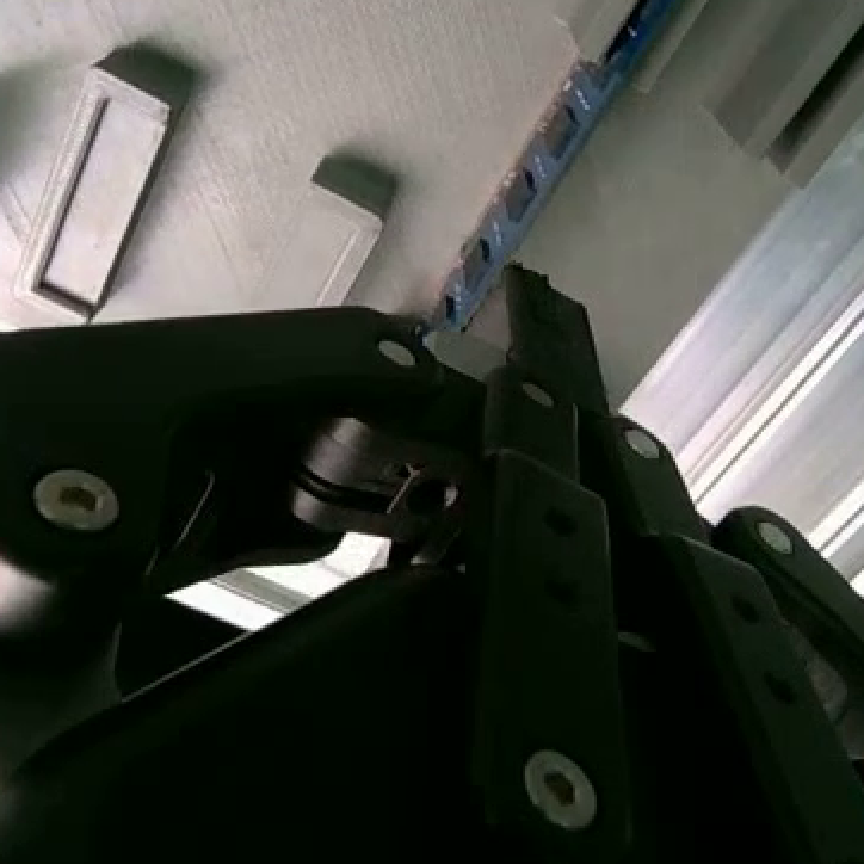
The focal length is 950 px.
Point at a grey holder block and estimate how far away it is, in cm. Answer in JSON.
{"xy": [134, 99], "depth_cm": 18.5}
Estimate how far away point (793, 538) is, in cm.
12.8
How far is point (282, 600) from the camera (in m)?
0.28
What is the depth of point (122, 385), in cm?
9.0
